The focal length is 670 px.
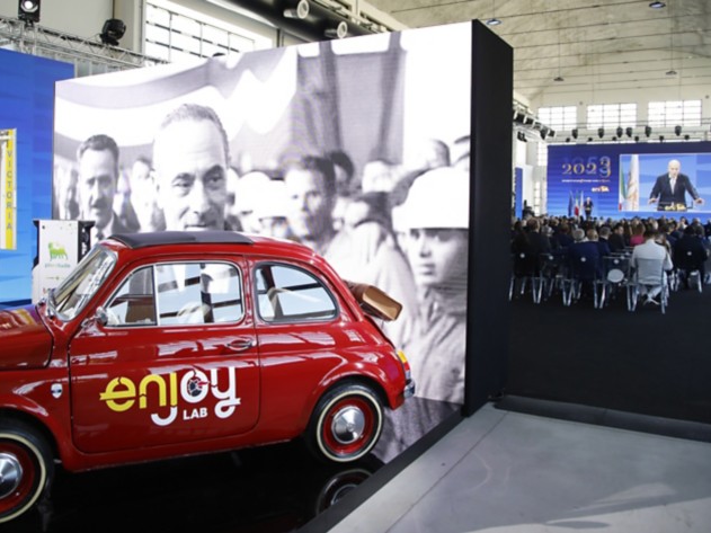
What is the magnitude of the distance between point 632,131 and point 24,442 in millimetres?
29793

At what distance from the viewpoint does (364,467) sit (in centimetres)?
362

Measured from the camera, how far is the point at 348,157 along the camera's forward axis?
209 inches

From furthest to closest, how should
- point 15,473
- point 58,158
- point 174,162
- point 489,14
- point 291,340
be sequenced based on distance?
point 489,14 > point 58,158 > point 174,162 > point 291,340 > point 15,473

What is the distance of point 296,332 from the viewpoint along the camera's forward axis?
11.4ft

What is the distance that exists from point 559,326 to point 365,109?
4698 millimetres

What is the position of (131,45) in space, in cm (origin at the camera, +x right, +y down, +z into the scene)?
(-449, -442, 1326)

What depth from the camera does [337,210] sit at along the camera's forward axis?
17.6 ft

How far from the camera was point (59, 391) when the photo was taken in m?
2.88

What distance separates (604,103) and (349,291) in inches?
1273

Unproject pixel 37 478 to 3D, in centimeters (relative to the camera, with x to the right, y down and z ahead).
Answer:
(-138, 92, 286)

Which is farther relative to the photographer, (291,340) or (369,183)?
(369,183)

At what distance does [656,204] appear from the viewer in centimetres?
2818

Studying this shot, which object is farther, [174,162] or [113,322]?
[174,162]

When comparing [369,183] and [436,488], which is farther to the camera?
[369,183]

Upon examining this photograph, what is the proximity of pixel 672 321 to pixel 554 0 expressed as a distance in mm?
15403

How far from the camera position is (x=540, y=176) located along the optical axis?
115 feet

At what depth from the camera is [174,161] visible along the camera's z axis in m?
6.28

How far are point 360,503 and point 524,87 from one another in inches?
1239

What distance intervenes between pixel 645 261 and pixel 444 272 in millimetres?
5721

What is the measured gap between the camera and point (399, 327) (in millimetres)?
5179

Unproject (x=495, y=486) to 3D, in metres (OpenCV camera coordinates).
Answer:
(0.77, 1.22, 3.75)

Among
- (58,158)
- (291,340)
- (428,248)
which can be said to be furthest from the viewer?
(58,158)
